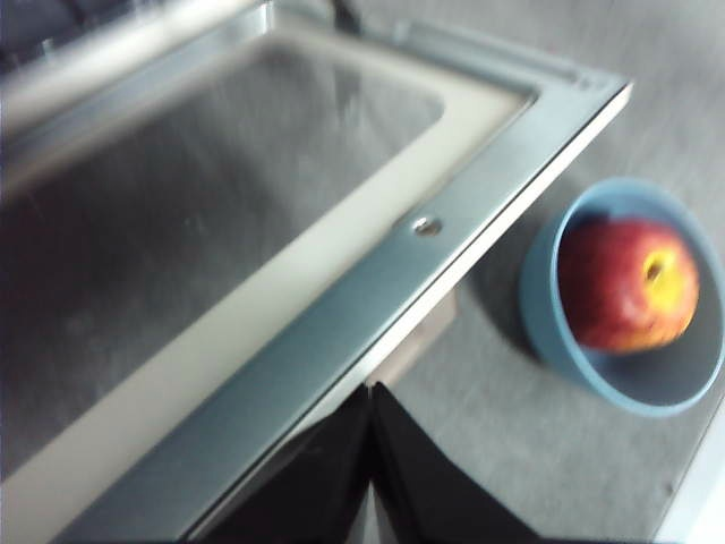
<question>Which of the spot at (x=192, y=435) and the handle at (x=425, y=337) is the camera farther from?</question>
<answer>The handle at (x=425, y=337)</answer>
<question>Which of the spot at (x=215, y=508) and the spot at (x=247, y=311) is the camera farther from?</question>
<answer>The spot at (x=247, y=311)</answer>
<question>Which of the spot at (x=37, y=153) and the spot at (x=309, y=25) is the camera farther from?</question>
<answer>The spot at (x=309, y=25)</answer>
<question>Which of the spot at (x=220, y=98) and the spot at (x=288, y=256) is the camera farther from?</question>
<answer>The spot at (x=220, y=98)</answer>
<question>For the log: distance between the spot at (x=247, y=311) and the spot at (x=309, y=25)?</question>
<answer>Around 17.9 cm</answer>
